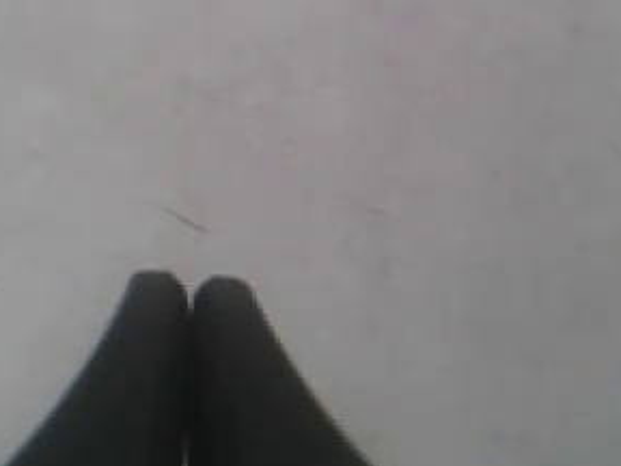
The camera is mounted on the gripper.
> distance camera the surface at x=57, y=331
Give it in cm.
Around 19.9 cm.
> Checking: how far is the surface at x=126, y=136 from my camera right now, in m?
0.198 m.
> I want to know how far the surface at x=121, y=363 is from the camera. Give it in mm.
It's 96 mm away.
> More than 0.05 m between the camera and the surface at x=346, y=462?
Yes.
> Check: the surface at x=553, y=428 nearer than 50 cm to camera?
Yes.
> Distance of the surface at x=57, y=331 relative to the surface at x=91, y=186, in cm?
Close to 2.7 cm.
